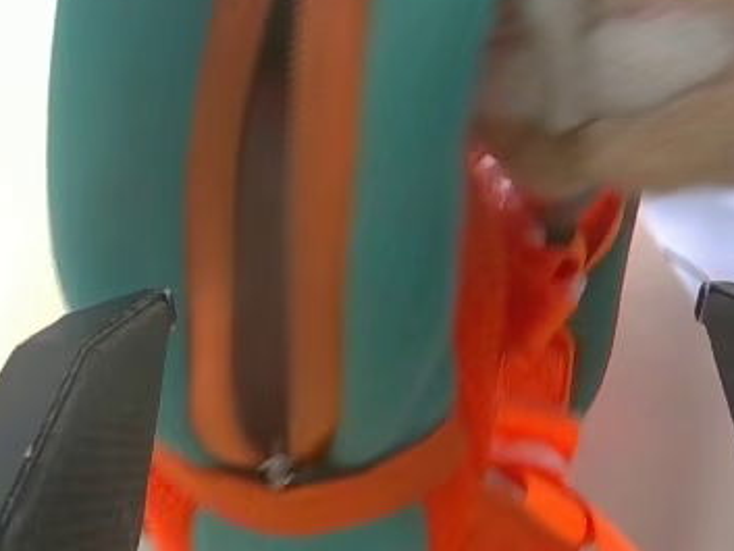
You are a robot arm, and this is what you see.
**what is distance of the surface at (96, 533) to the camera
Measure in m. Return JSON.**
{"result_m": 0.074}

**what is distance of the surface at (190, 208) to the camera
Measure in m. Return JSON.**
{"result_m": 0.122}

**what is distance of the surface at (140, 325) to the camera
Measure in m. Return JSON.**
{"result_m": 0.088}

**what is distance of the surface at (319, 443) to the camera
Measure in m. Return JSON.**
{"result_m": 0.143}

